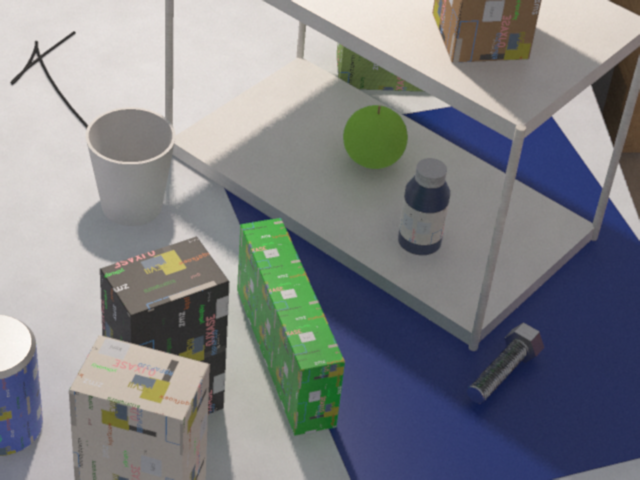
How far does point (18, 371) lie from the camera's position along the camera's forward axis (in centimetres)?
121.3

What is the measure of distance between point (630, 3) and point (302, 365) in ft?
5.572

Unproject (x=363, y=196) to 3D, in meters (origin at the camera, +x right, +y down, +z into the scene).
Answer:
(0.046, -0.046, 1.534)

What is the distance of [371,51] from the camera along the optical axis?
129.8cm

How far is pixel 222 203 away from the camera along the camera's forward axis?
1.538 metres

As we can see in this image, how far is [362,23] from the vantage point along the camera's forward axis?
1316mm

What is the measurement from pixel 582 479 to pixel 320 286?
325 mm

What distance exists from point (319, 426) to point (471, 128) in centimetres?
48.2

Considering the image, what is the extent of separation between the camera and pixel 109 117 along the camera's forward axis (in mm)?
1486

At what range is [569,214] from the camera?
1.538m

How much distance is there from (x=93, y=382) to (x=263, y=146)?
1.730ft

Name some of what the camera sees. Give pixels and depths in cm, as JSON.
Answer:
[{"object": "bolt", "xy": [506, 361], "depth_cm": 137.1}, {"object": "box", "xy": [289, 327], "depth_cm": 129.0}]

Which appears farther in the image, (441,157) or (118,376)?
(441,157)

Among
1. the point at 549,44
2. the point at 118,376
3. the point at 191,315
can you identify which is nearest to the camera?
the point at 118,376

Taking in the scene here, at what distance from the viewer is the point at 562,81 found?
1275 millimetres

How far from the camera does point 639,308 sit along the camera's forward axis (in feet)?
4.817

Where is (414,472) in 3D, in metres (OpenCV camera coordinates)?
(0.084, 0.207, 1.298)

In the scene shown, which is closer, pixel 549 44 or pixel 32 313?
pixel 549 44
